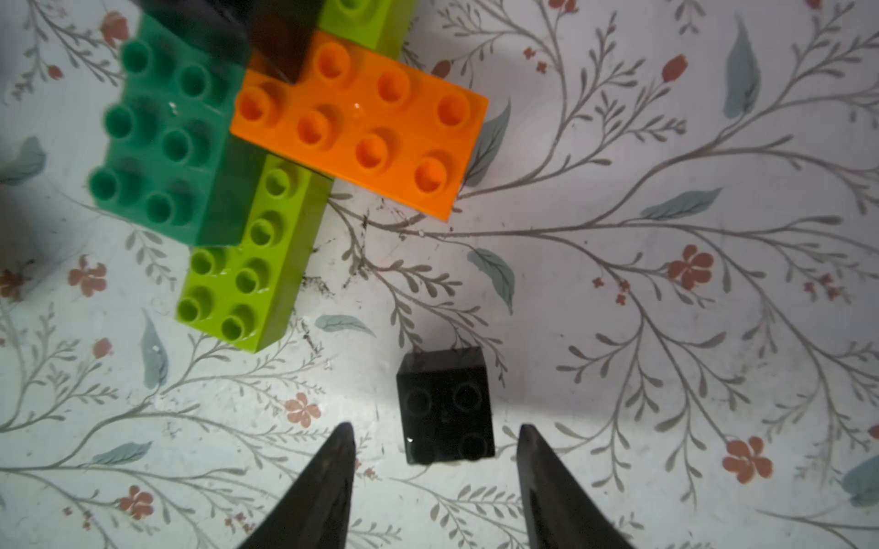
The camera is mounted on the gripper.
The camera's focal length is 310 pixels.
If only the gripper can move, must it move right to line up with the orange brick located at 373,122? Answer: No
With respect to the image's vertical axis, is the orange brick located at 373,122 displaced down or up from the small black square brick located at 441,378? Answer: Up
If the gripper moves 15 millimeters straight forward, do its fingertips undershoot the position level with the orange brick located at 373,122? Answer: Yes
